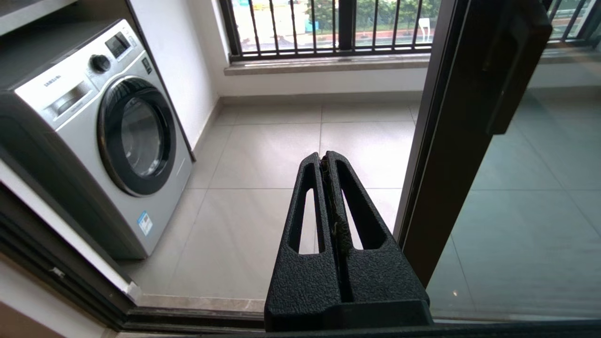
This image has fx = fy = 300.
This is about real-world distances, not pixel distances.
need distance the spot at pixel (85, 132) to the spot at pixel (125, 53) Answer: Around 38 centimeters.
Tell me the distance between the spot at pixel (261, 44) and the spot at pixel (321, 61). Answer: That's roughly 44 centimeters.
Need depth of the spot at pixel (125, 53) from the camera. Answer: 118 centimeters, roughly.
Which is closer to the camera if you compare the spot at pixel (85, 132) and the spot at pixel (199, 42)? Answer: The spot at pixel (85, 132), I think.
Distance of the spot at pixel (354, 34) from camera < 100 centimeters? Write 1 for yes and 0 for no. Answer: 0
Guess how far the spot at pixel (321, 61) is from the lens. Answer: It's roughly 207 centimeters from the lens.
